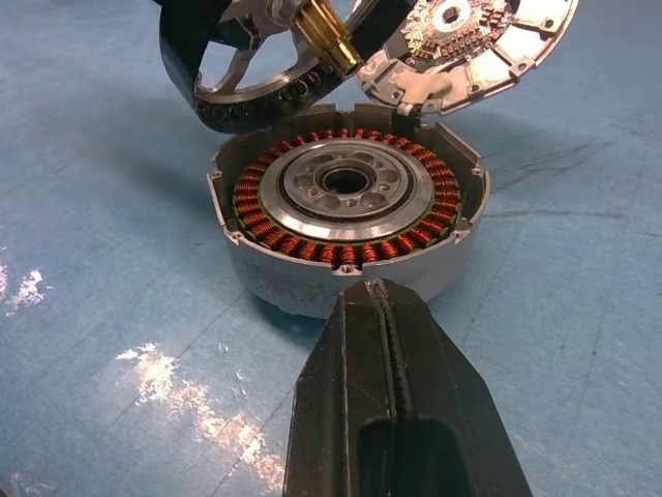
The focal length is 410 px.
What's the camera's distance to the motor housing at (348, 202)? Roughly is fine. 5 inches
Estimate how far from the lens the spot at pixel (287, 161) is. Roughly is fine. 6 inches
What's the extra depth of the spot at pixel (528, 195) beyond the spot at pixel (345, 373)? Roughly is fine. 5 inches
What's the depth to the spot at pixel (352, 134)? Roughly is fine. 7 inches
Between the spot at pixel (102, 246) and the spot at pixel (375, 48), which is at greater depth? the spot at pixel (102, 246)
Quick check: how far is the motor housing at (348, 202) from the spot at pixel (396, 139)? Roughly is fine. 2 inches
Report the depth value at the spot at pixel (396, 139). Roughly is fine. 7 inches
